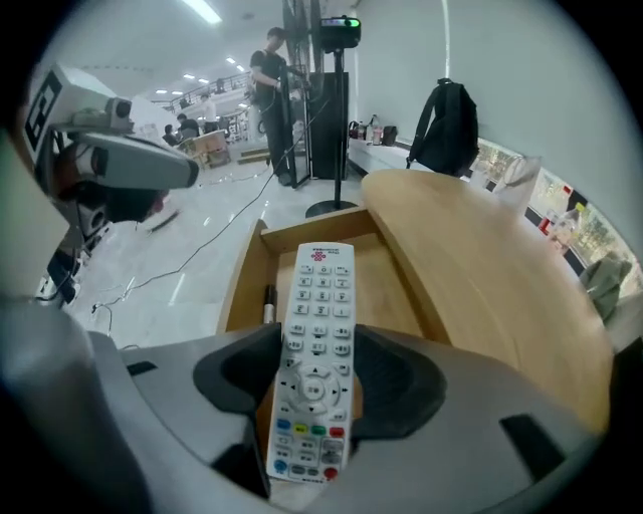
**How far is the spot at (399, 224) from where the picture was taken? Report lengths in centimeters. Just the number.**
16.8

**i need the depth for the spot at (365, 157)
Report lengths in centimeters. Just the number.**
147.2

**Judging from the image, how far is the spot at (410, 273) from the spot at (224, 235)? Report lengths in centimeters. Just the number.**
110.0

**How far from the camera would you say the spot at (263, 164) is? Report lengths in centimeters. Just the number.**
233.2

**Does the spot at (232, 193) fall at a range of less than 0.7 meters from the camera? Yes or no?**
no

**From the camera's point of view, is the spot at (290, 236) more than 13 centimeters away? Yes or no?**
yes

